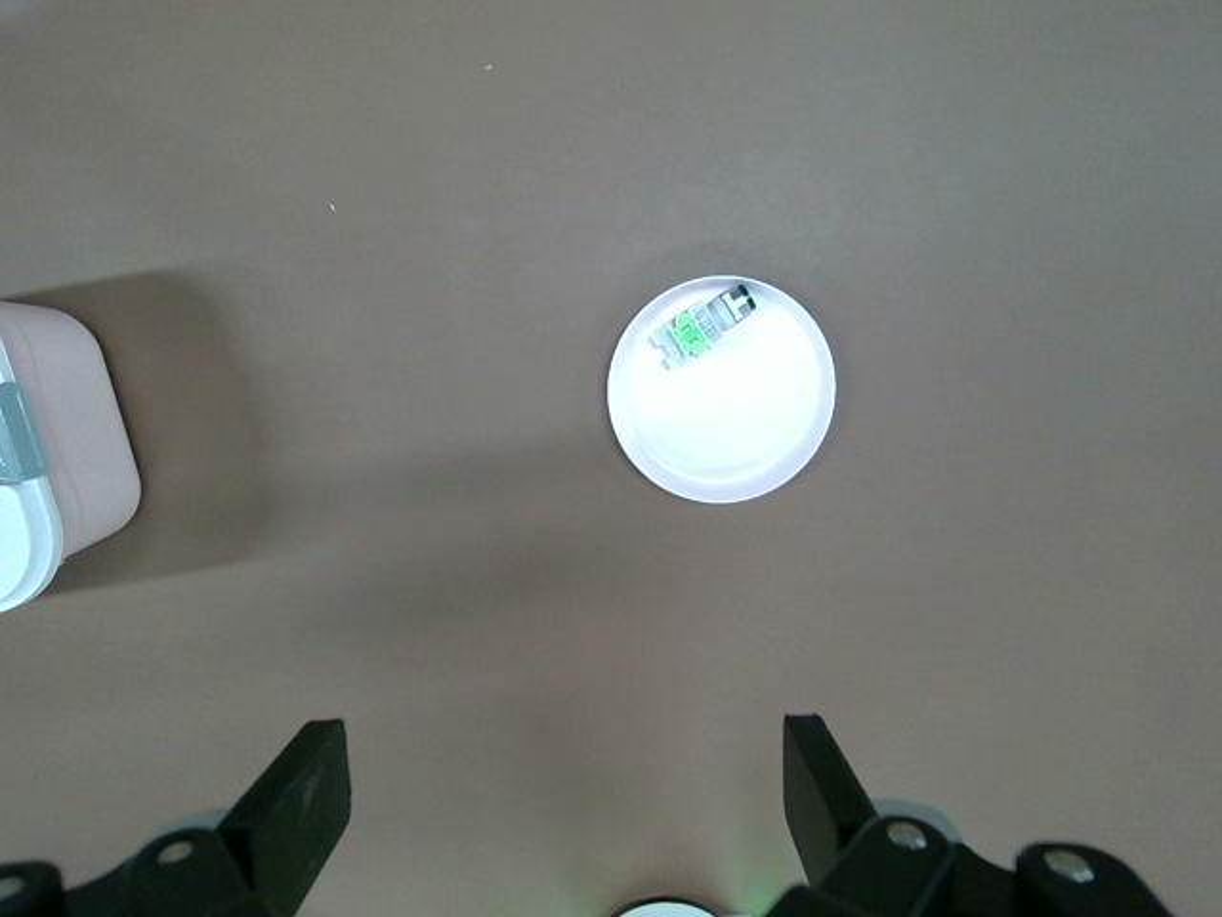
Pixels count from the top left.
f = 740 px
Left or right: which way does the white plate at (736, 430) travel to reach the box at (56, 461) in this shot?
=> left
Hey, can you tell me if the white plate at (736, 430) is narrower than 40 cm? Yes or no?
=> yes
